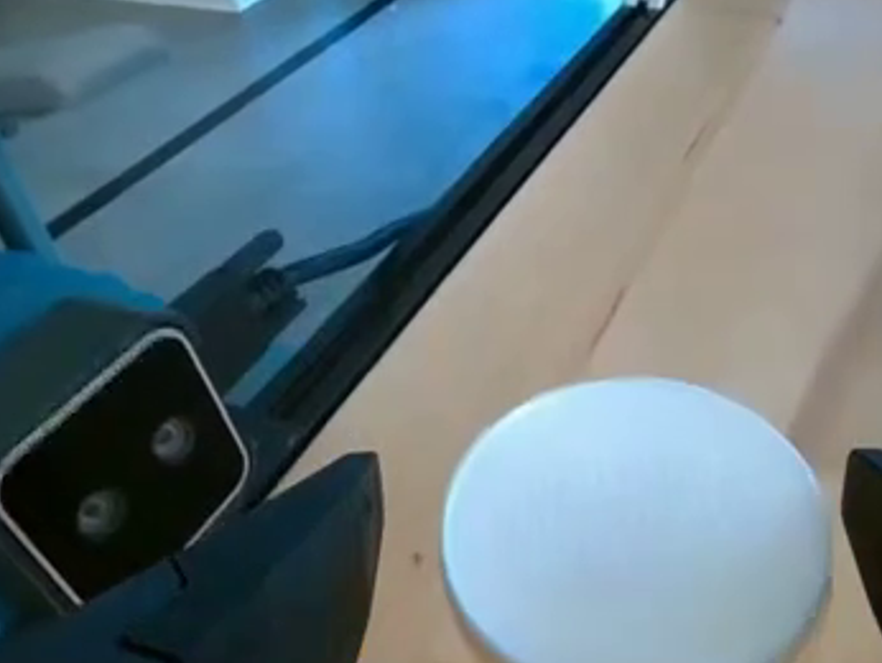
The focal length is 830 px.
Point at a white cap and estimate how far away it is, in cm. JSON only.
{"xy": [636, 544], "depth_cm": 9.4}
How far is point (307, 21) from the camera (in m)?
2.548
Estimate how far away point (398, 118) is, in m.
2.027
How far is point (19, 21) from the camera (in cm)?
268.5
